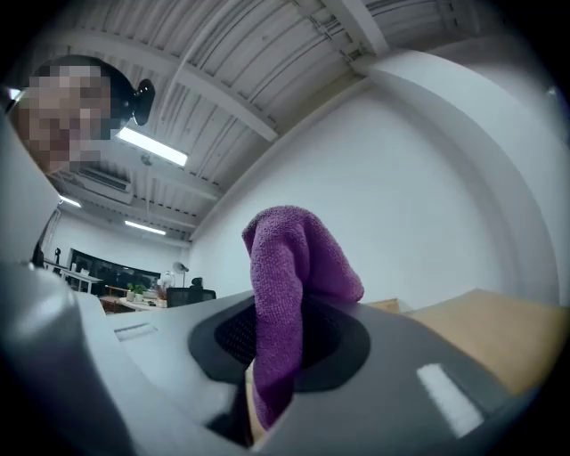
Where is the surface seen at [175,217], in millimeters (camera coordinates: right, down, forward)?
(-2822, -139, 2976)

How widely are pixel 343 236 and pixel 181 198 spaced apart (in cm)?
332.3

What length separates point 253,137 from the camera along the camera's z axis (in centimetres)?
168.9

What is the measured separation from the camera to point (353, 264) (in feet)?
2.304

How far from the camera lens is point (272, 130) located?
4.527ft

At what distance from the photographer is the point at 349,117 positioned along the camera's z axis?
94.1 cm

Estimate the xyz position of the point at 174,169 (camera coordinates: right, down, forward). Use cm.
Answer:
(-188.2, -92.3, 186.9)

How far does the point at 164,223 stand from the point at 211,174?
2.600m

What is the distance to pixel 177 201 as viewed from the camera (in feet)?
8.918

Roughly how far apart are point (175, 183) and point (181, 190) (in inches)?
23.20

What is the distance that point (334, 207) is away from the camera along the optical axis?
88.2 cm

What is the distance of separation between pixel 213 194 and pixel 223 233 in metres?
0.849

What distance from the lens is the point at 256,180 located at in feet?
5.682

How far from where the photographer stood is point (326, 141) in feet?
3.509

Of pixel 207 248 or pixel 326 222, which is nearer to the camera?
pixel 326 222

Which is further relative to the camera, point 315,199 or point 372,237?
point 315,199

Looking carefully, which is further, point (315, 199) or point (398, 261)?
point (315, 199)

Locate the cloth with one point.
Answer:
[289,258]
